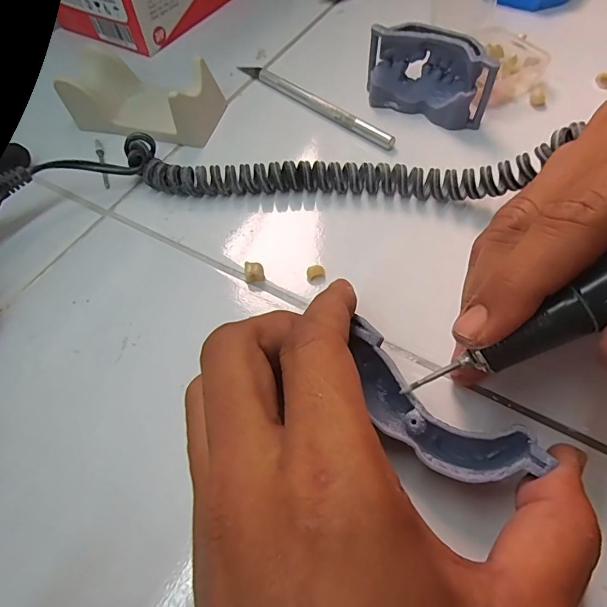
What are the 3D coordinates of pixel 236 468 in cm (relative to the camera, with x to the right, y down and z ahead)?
(-1.7, 4.2, 11.0)

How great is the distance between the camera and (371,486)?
9.6 cm

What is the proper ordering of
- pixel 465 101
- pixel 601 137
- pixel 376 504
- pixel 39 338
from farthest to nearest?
pixel 465 101 → pixel 39 338 → pixel 601 137 → pixel 376 504

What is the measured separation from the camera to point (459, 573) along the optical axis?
10.5 centimetres

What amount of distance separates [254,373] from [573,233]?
4.04 inches

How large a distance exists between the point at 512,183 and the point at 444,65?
104 mm

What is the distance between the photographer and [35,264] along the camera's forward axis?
22.6 cm

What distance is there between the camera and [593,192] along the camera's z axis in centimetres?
12.4

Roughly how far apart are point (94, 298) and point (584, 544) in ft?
0.713

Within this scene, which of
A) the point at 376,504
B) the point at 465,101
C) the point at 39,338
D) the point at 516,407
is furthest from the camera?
the point at 465,101

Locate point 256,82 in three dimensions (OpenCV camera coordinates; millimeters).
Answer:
(-33, -158, 304)

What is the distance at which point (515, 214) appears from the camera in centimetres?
14.8

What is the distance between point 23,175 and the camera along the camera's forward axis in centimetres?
22.3

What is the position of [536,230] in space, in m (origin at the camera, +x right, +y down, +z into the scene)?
(0.072, -0.022, 0.131)

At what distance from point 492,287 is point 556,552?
75mm

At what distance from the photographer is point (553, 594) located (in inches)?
4.22

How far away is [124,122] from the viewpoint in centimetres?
27.5

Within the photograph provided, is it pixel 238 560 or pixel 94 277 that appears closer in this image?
pixel 238 560

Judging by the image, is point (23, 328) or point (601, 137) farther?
point (23, 328)

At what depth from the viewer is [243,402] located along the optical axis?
0.123 m

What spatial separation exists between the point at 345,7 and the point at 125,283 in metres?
0.300

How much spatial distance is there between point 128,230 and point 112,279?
0.106ft
